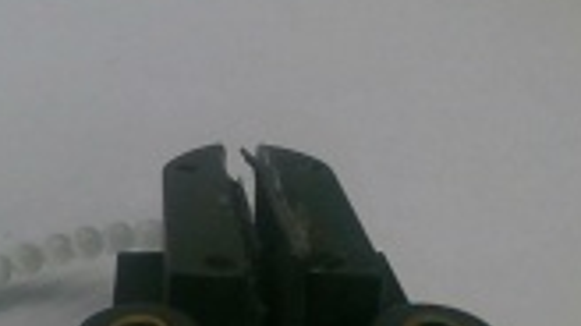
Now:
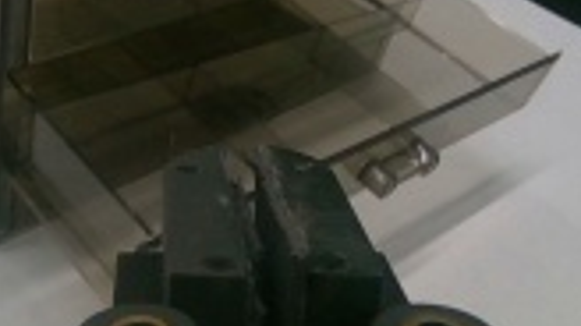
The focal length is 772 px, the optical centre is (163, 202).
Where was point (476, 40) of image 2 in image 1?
out of view
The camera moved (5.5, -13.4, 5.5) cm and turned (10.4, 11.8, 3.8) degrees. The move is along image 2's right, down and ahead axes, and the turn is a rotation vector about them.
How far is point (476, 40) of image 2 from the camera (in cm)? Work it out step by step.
Same point in image 1: out of view, so can't triangulate
Depth by eye ≈ 34.2 cm
